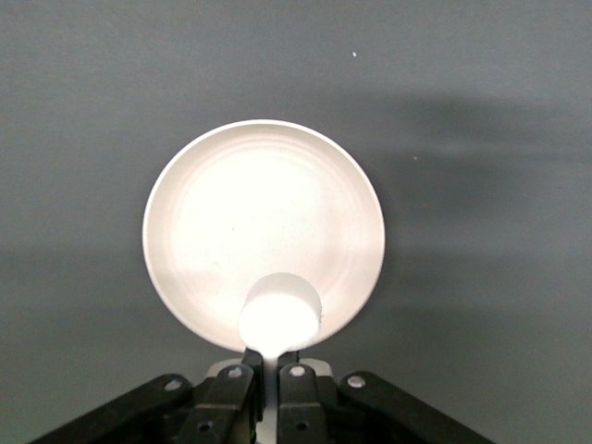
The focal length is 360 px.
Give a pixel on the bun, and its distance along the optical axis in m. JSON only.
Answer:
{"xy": [280, 317], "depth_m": 0.133}

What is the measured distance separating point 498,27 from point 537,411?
368 mm

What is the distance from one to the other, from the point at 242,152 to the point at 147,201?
0.314 feet

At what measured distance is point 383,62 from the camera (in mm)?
293

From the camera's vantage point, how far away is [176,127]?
300 millimetres

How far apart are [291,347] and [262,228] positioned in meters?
0.185

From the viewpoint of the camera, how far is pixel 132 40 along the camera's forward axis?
0.935 ft

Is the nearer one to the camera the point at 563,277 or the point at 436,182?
the point at 436,182

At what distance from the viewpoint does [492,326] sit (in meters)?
0.343

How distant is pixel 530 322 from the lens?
13.52 inches

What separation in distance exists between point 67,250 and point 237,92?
205 millimetres

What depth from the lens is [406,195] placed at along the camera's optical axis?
31.6cm

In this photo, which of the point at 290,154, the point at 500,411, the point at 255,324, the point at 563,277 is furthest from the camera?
the point at 500,411

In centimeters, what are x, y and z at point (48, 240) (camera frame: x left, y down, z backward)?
(22.3, 1.3, -31.6)

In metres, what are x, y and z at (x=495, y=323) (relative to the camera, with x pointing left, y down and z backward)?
(-0.189, 0.094, -0.342)

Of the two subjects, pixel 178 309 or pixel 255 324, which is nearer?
pixel 255 324

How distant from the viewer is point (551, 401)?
36.1 centimetres

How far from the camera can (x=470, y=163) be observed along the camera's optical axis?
12.26 inches
